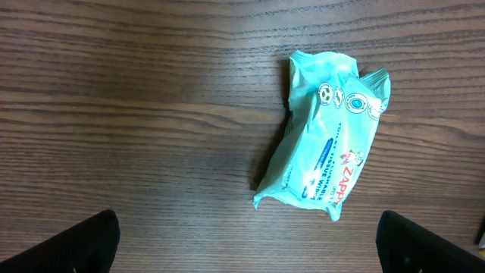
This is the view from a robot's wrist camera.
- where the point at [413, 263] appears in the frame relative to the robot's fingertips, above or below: below
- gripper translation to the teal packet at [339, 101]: 6.2 cm right, 2.3 cm up and 8.1 cm forward
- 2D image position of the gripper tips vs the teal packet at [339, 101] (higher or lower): lower
